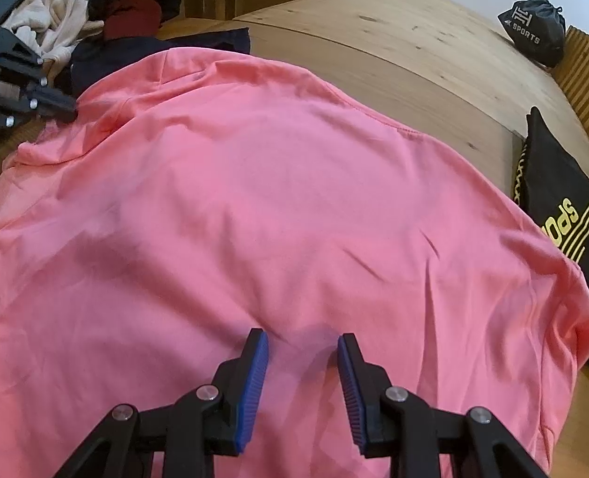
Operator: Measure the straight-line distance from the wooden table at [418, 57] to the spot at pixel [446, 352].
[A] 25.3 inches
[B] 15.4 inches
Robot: B
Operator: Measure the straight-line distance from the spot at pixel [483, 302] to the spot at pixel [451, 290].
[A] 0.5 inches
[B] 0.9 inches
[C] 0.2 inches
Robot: B
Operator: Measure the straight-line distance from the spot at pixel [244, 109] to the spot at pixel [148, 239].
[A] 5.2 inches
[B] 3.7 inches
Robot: B
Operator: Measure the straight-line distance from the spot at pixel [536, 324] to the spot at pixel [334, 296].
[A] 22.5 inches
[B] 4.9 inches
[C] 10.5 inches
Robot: B
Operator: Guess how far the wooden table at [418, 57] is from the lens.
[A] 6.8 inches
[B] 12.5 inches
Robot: B
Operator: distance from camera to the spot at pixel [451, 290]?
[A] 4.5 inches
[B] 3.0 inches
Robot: A
